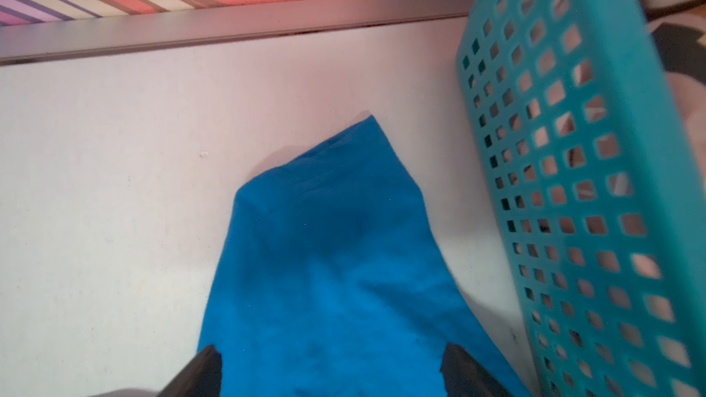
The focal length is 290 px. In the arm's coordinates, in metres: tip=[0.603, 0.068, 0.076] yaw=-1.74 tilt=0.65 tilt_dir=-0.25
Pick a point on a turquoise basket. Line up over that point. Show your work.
Turquoise basket: pixel (628, 276)
Where the gripper would land: (319, 321)
Gap right in the picture ≈ 0.086 m
Gap up in the picture ≈ 0.026 m
Picture right, in the arm's axes = (cos(yaw), sin(yaw)) = (cos(-1.74), sin(-1.74)) = (-0.168, -0.986)
Picture up, in the arm's axes = (-sin(yaw), cos(yaw)) = (0.986, -0.168)
Move = gap right × picture right + gap up × picture up = 0.086 × (-0.168, -0.986) + 0.026 × (0.986, -0.168) = (0.011, -0.089) m
Goal = tip + move = (0.603, 0.068) + (0.011, -0.089) = (0.614, -0.021) m
Distance to move = √(0.011² + (-0.089)²) = 0.090 m
Already lined up (within 0.02 m)? 0.090 ≥ 0.02, so no
